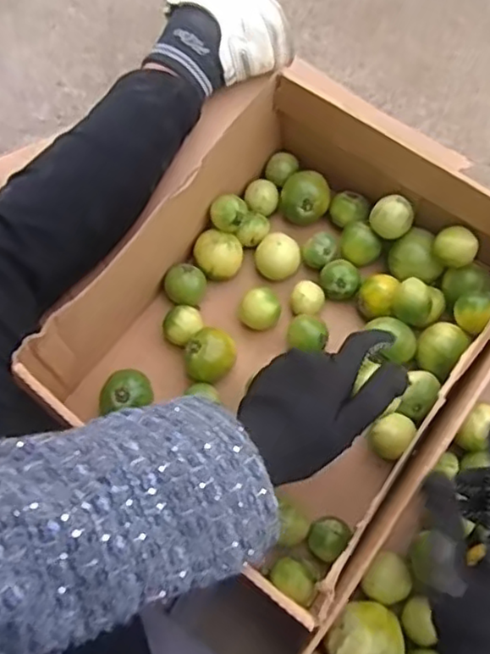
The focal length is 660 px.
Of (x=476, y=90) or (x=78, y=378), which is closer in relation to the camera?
(x=78, y=378)

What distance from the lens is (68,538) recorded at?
338 millimetres

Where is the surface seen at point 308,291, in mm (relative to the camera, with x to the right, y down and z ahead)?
(55, -30, 567)

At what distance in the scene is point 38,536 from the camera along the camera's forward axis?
1.096 ft

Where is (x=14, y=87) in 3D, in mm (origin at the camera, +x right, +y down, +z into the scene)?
(-275, -287, 803)

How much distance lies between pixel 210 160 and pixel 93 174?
0.355 ft

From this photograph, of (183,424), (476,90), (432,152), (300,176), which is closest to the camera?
(183,424)

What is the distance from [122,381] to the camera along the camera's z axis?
0.53 m

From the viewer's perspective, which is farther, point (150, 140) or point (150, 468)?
point (150, 140)

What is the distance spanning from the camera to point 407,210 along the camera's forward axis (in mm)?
547

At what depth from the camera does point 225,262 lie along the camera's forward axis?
582 mm

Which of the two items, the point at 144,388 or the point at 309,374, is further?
the point at 144,388

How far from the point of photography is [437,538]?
39.8 cm

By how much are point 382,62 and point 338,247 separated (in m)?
0.35

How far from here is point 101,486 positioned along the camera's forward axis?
36.0 cm

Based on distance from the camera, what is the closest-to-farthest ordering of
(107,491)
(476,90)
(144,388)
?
(107,491) < (144,388) < (476,90)

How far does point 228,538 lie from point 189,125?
424 millimetres

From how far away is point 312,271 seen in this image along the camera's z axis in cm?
59.9

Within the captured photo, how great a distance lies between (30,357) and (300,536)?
23.8cm

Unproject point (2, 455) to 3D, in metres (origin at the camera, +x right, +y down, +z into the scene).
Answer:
(-0.135, 0.071, 0.372)

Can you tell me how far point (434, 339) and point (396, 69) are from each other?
1.399ft

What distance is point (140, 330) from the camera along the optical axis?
58.6 cm

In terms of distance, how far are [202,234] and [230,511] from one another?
0.917ft
